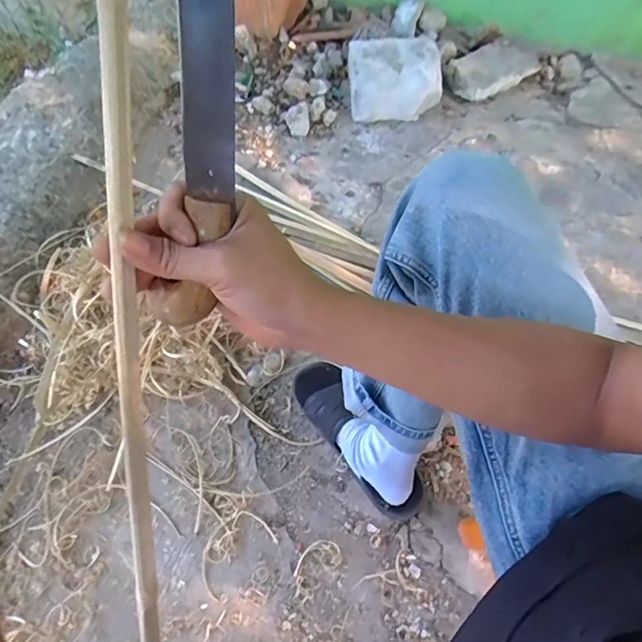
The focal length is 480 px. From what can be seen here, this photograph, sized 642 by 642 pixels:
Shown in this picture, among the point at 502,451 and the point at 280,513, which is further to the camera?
the point at 280,513

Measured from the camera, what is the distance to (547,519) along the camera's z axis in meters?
0.396

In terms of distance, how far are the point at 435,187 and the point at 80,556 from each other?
0.717 meters

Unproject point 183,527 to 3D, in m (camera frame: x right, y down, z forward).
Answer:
(-0.212, 0.318, 0.737)

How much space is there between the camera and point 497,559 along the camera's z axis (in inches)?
16.86

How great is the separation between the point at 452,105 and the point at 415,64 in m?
0.162

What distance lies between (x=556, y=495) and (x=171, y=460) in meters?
0.589

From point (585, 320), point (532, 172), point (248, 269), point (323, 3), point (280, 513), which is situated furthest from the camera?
point (323, 3)

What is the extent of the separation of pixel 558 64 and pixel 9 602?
1719mm

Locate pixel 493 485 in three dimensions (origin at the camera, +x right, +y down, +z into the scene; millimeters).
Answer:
(156, 149, 433)

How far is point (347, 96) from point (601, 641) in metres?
1.282

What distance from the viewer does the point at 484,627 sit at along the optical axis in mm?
325

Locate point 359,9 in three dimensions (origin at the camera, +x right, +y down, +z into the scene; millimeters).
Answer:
(118, -950, 1459)

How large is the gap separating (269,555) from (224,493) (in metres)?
0.116

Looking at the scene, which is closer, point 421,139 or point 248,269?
point 248,269

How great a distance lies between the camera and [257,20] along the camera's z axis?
1.339 m

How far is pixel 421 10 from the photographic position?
1.359 m

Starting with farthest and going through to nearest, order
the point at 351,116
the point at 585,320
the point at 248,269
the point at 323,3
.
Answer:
the point at 323,3
the point at 351,116
the point at 585,320
the point at 248,269

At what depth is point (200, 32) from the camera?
0.240m

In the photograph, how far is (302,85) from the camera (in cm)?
124.5

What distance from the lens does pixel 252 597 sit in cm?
68.6

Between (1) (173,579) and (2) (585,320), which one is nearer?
(2) (585,320)

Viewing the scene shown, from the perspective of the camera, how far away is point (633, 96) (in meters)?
1.237
